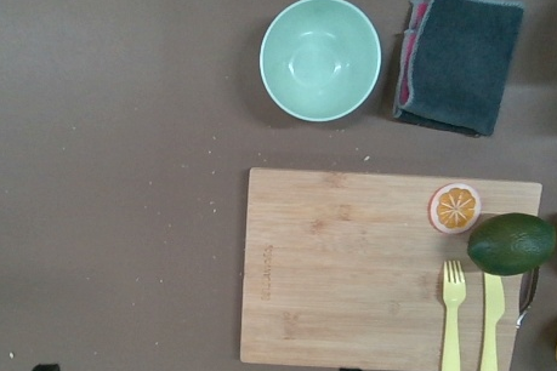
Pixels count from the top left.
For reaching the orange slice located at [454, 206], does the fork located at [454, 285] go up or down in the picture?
up
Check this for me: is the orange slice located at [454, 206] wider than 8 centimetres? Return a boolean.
false
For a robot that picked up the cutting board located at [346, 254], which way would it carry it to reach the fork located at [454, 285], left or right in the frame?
right
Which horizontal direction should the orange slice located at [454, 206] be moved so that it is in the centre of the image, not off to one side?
left
